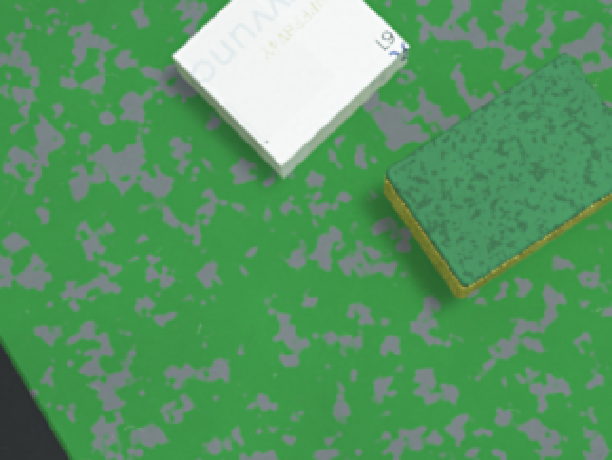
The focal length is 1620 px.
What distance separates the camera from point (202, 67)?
73.9 centimetres

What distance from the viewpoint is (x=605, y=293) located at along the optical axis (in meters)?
0.742

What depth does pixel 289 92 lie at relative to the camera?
2.415ft

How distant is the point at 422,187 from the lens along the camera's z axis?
2.349ft

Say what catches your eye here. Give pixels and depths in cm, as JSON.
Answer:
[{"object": "sponge", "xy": [514, 175], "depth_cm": 71.6}, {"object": "box", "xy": [291, 57], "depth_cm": 73.9}]

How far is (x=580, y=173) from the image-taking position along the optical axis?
716 millimetres

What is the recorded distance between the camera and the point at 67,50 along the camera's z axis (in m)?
0.771
